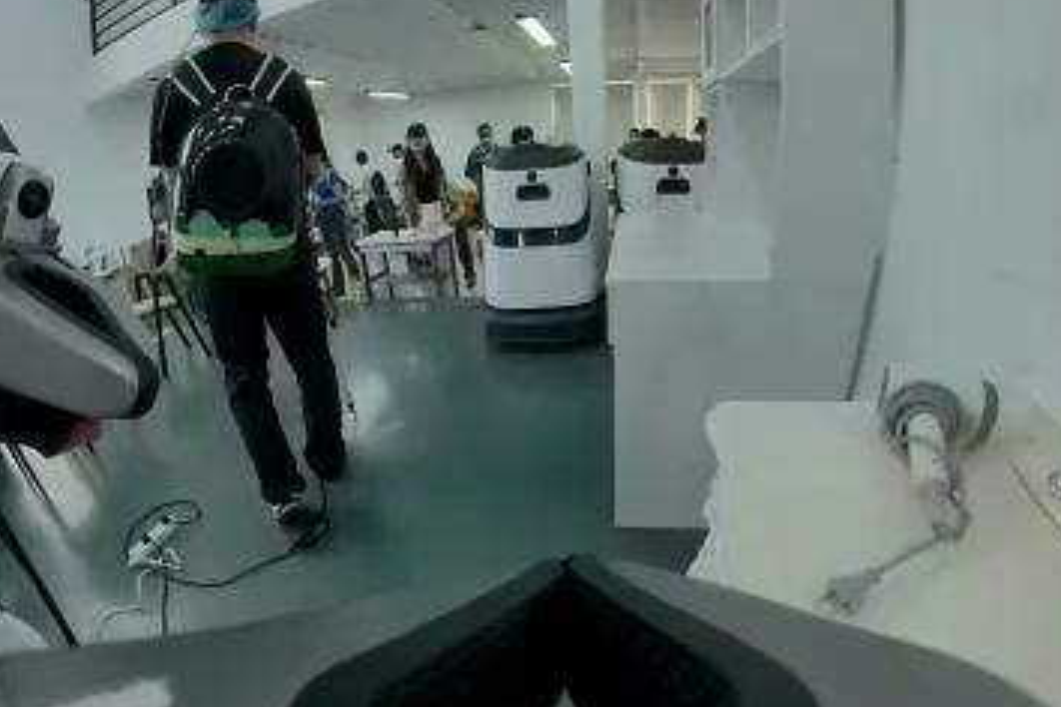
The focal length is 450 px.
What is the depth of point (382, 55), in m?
3.94
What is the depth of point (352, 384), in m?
2.30
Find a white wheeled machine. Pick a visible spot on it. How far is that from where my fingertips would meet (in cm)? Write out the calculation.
Where the fingertips would meet: at (545, 562), depth ≈ 10.7 cm
White wheeled machine: at (543, 241), depth ≈ 228.9 cm
Ahead = object depth − fingertip depth = 228.9 − 10.7 = 218.2 cm
Right of the fingertips ≈ -14.6 cm
Down from the fingertips ≈ -61.4 cm
Distance = √(ahead² + right² + down²) = √(218.2² + (-14.6)² + (-61.4)²) = 227.1 cm
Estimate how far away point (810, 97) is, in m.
0.78
